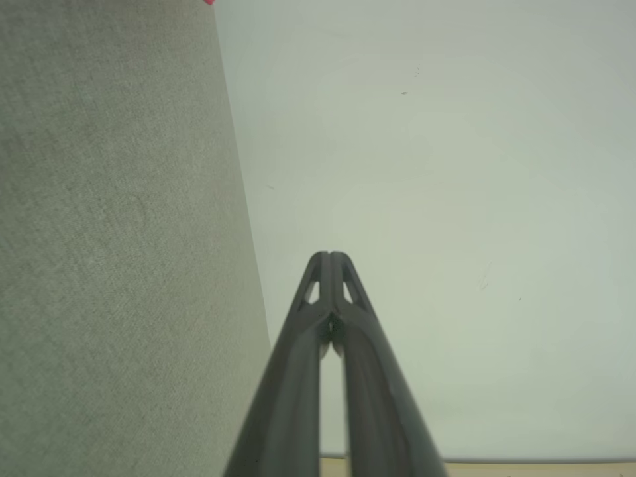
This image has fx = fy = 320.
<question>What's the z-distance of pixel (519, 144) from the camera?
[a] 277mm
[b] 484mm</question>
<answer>[b] 484mm</answer>
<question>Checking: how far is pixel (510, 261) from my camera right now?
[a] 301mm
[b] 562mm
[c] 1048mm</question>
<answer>[b] 562mm</answer>
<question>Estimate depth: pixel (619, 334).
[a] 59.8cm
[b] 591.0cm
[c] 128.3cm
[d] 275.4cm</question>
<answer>[a] 59.8cm</answer>
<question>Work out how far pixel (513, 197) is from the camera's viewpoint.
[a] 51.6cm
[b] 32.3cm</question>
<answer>[a] 51.6cm</answer>
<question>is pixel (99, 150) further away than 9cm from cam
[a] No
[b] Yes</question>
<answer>[b] Yes</answer>
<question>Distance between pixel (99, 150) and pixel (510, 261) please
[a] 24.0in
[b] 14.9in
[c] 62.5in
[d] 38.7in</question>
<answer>[a] 24.0in</answer>
